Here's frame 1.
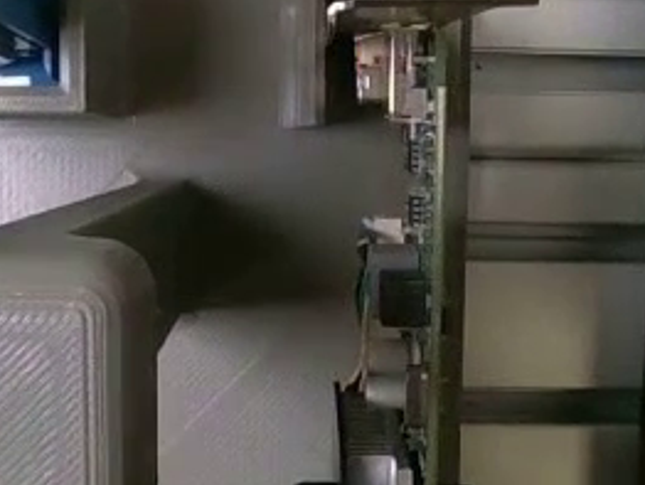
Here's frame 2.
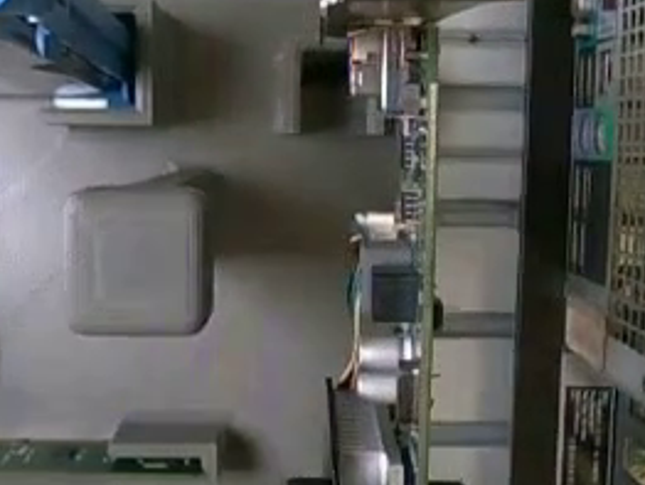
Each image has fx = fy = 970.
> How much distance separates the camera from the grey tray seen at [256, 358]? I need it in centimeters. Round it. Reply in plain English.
From where the picture was taken, the grey tray seen at [256, 358] is about 34 centimetres away.
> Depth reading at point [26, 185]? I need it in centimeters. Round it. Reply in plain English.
The distance from the camera to point [26, 185] is 33 centimetres.
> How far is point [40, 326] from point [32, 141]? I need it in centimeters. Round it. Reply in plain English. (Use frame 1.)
The 3D distance between point [40, 326] and point [32, 141] comes to 15 centimetres.
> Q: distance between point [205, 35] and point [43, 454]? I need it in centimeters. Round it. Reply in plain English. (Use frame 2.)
The segment joining point [205, 35] and point [43, 454] has a length of 15 centimetres.
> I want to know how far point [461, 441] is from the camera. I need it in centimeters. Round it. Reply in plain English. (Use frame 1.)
Looking through the camera, point [461, 441] is about 23 centimetres away.
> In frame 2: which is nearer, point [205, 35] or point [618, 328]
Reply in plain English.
Of point [205, 35] and point [618, 328], the lower depth value goes to point [618, 328].
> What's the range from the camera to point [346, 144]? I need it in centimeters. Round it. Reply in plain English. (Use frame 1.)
Looking through the camera, point [346, 144] is about 22 centimetres away.
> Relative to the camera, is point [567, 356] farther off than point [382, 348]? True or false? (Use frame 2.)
True
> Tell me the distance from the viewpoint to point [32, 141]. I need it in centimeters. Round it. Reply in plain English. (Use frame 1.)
The depth of point [32, 141] is 22 centimetres.
